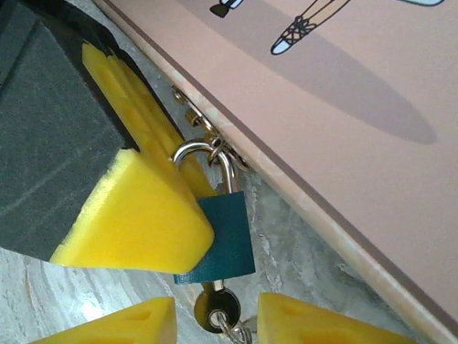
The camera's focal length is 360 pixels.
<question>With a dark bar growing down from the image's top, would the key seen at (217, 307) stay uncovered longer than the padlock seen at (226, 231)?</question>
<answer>yes</answer>
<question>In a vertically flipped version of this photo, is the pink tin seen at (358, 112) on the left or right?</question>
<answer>right</answer>
